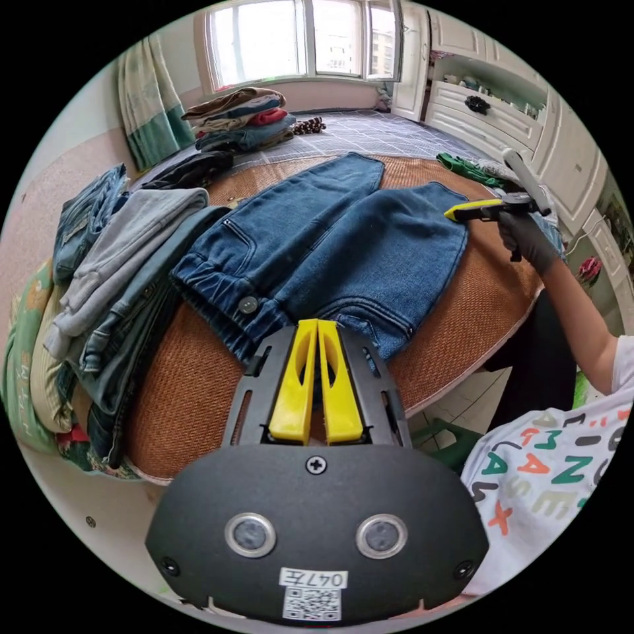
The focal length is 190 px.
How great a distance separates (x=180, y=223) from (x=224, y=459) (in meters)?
0.426

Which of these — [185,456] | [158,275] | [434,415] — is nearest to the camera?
[185,456]

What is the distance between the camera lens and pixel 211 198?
1.524 ft

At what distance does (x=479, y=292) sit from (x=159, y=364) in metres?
0.631

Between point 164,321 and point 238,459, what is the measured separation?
0.326 metres

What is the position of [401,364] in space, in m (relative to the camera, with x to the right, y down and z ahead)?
(0.119, 0.061, 0.251)

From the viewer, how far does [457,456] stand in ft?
1.230

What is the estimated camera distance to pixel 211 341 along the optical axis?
0.247m

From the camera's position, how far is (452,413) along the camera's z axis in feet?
2.656

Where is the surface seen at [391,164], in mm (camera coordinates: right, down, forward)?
(310, -682, 590)

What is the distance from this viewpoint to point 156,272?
23.4 cm

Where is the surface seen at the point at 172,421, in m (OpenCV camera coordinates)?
(-0.219, 0.148, 0.200)

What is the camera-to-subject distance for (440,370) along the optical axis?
0.827 feet

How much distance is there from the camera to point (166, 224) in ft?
0.842

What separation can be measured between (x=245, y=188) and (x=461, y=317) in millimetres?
669

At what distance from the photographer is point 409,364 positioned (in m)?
0.252

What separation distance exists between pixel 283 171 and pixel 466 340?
732 mm

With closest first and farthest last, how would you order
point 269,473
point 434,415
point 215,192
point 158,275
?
1. point 269,473
2. point 158,275
3. point 215,192
4. point 434,415

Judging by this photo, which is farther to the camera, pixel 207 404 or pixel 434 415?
pixel 434 415

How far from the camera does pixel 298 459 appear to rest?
0.162ft

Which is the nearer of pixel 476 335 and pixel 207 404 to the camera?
pixel 207 404

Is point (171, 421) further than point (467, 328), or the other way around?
point (467, 328)

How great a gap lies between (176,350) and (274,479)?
0.293 metres
